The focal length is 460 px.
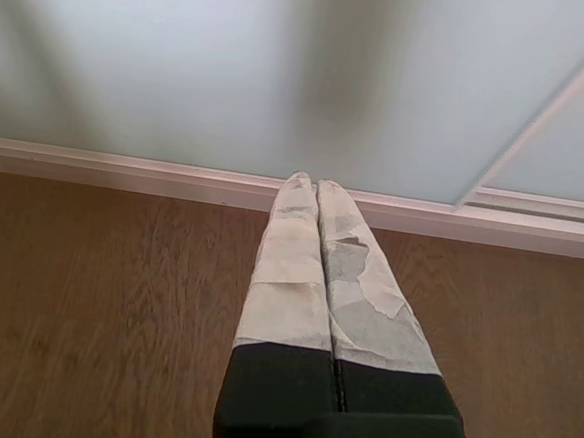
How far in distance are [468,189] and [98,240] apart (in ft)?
1.831

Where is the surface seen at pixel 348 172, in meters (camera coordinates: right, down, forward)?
(0.079, -0.065, 0.654)

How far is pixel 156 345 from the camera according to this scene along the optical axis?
64.7 cm

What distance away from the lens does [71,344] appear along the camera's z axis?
631mm

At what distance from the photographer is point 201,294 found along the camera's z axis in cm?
68.5

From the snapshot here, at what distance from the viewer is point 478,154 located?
590 mm

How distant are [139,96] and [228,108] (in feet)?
0.364

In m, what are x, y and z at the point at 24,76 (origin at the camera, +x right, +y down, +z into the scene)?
(-0.325, -0.173, 0.537)

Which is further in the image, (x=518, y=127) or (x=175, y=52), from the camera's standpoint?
(x=518, y=127)

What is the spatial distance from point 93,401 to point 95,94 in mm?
405

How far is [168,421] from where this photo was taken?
0.608 m

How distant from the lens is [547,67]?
45.8 centimetres

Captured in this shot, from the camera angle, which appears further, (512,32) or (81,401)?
(81,401)

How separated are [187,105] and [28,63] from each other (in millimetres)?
188

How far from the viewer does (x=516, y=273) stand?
77.1 cm

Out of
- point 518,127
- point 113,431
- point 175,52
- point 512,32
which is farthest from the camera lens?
point 113,431

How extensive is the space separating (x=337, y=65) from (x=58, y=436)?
0.578 m

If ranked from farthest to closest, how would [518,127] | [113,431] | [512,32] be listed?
1. [113,431]
2. [518,127]
3. [512,32]

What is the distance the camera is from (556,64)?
0.454 m

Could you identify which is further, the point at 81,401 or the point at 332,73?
the point at 81,401

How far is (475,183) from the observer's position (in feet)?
2.116

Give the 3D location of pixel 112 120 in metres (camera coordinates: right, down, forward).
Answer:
(-0.241, -0.131, 0.601)

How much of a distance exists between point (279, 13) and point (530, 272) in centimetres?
60.6
